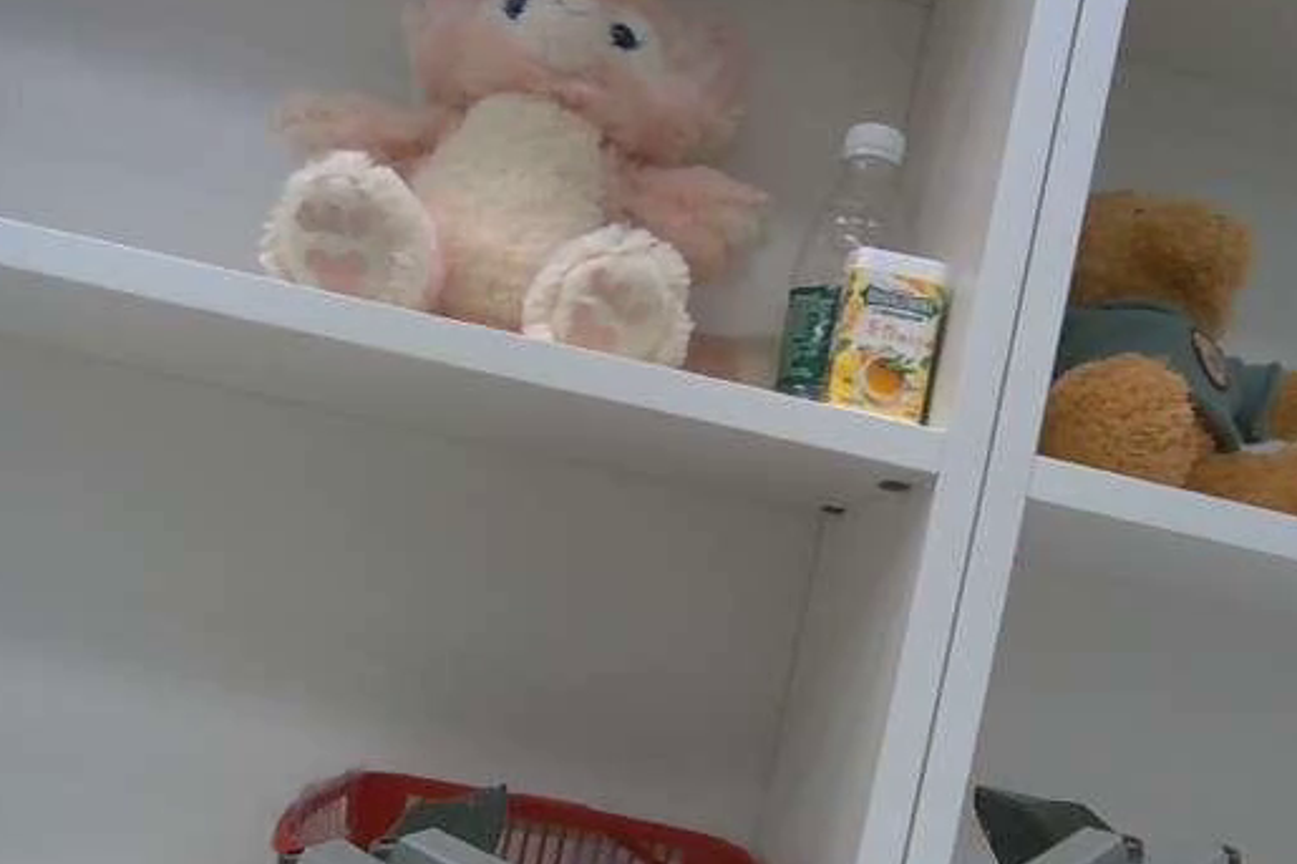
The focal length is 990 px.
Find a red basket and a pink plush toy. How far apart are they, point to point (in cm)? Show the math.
Red basket: pixel (565, 842), depth ≈ 60.9 cm
Pink plush toy: pixel (542, 205), depth ≈ 48.4 cm
Offset in the image plane ≈ 34.8 cm
Depth offset = 60.9 - 48.4 = 12.5 cm
Total distance = √(offset in the image plane² + depth offset²) = √(34.8² + 12.5²) = 37.0 cm
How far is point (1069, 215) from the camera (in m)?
0.403
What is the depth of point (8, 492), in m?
0.595
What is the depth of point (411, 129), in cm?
50.7
